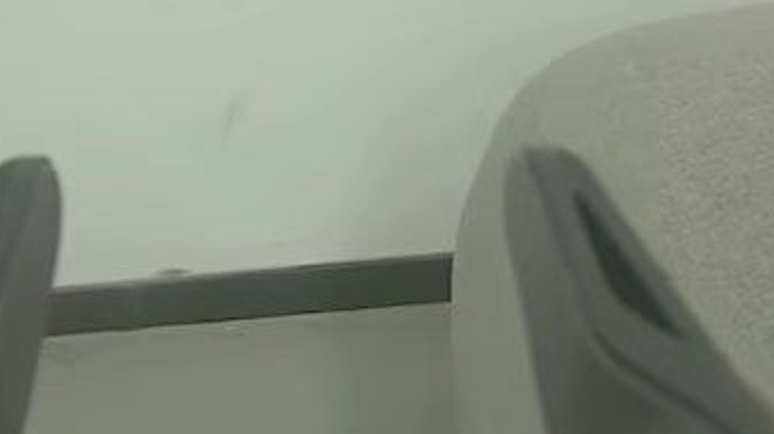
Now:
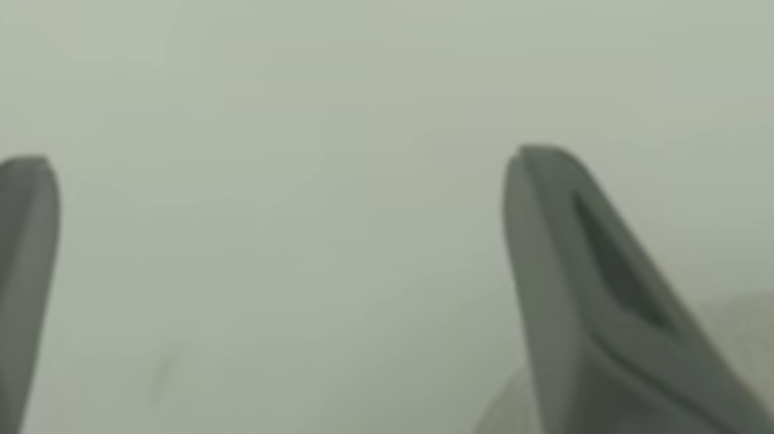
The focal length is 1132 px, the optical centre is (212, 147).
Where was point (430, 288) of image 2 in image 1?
[464, 33]
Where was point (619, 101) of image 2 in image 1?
out of view
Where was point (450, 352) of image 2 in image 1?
[482, 90]
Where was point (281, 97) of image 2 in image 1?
out of view
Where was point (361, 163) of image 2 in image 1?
out of view
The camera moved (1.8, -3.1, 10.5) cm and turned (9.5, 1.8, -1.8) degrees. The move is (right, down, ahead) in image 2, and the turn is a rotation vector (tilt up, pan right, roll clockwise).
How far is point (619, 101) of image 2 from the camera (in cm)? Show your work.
Match in image 1: out of view, so can't triangulate
Depth by eye ≈ 65.1 cm
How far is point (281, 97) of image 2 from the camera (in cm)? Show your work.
Match in image 1: out of view, so can't triangulate
Depth by eye ≈ 65.8 cm
